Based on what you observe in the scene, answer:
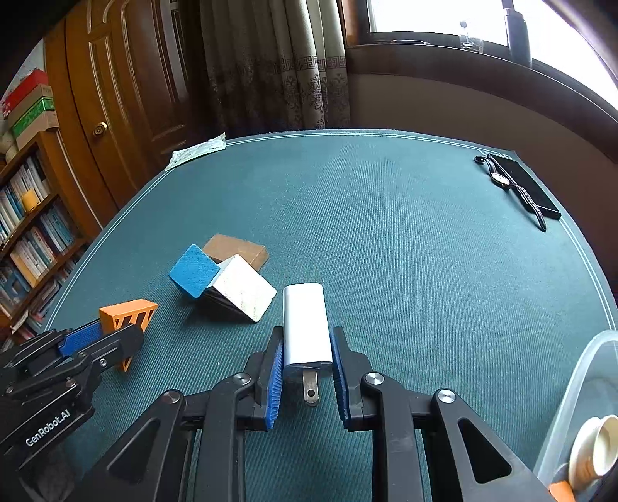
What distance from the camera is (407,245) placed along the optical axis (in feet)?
0.622

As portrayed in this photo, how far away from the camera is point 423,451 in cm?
8.9

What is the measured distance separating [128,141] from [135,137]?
0.039 metres

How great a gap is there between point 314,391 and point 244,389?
30mm

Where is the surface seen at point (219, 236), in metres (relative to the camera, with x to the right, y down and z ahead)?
(-0.084, -0.032, 0.206)

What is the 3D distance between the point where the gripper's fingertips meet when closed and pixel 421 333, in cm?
7.1

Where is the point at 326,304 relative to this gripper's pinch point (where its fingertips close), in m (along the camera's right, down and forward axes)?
(0.010, -0.014, 0.035)

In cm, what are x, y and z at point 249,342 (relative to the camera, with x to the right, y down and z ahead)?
(-4.1, 4.7, 15.1)

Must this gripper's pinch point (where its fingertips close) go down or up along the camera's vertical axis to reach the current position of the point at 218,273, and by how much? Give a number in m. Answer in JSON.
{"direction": "up", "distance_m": 0.035}

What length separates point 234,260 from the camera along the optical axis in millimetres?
157

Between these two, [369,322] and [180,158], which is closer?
[369,322]

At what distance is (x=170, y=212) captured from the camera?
28.8cm

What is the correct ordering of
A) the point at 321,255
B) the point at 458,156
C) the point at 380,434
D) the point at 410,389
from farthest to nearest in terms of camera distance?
the point at 458,156 > the point at 321,255 > the point at 410,389 > the point at 380,434

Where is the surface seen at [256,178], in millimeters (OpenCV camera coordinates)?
(-75, -130, 306)

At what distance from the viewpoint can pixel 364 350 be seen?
138 mm

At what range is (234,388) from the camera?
7.0 cm

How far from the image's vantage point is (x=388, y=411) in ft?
0.196

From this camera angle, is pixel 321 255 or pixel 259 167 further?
pixel 259 167

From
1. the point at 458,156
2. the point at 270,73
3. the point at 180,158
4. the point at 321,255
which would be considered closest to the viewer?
the point at 321,255

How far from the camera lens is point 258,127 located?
2.702ft

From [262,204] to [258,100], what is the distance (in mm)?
782

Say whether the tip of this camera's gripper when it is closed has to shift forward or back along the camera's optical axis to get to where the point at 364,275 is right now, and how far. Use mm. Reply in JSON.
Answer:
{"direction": "forward", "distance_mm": 46}

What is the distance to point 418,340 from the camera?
5.36 inches

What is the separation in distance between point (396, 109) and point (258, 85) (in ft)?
1.728

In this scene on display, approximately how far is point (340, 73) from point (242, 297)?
830 millimetres

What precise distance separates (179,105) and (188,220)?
3.299ft

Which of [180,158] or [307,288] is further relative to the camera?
[180,158]
